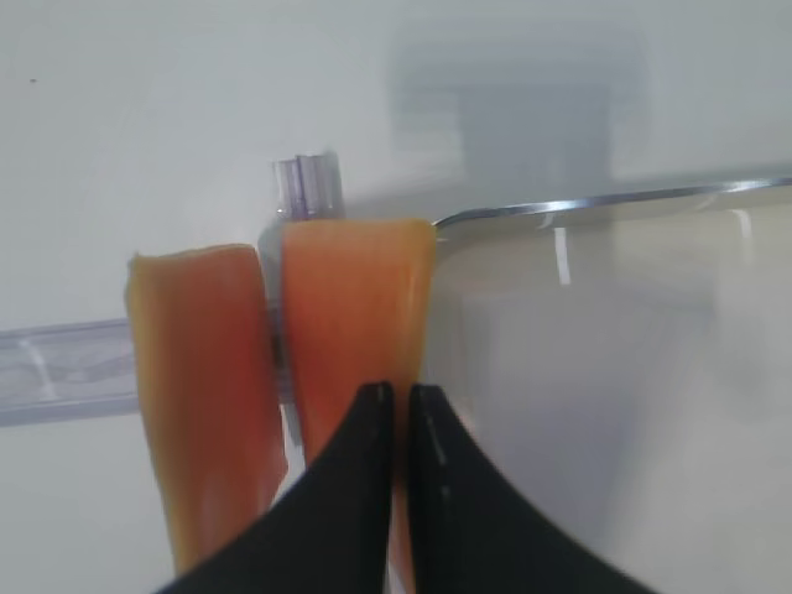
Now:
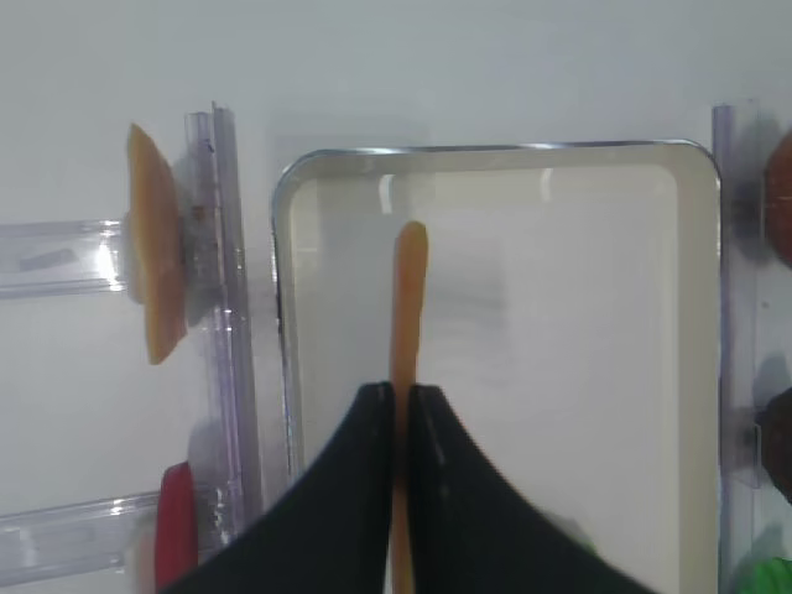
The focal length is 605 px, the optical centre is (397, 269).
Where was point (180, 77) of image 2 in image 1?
[262, 111]
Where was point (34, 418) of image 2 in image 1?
[118, 556]
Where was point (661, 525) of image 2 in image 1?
out of view
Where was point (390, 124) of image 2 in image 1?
[572, 149]
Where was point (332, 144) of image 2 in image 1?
[481, 187]
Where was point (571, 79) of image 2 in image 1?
out of view
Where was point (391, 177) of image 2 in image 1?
[573, 229]
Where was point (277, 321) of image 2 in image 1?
hidden
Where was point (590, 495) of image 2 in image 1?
out of view
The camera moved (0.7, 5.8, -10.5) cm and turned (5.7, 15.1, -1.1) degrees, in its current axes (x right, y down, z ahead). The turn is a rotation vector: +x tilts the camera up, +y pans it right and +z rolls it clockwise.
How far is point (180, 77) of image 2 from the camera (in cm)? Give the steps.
Same point in image 1: (262, 111)
Lens distortion: small
Without the rotation = (262, 111) rotated by (-5.7, -15.1, 1.1) degrees = (88, 157)
Disparity in x = 88 − 180 = -92 px
Pixels from centre = 88 − 397 = -309 px
Depth = (focal length × move right − pixels from centre × move ahead) ÷ disparity = (605 × 0.7 − (-309) × (-10.5)) ÷ (-92) = (423.5 − 3244.5) ÷ (-92) = -2821 ÷ (-92) = 30.7 cm
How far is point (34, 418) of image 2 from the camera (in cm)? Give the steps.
Same point in image 1: (118, 556)
Lens distortion: small
Without the rotation = (118, 556) rotated by (-5.7, -15.1, 1.1) degrees = (-144, 691)
Disparity in y = 691 − 418 = 273 px
Pixels from centre = 691 − 269 = 422 px
Depth = (focal length × move down − pixels from centre × move ahead) ÷ disparity = (605 × 5.8 − 422 × (-10.5)) ÷ 273 = (3509 − (-4431)) ÷ 273 = 7940 ÷ 273 = 29.1 cm
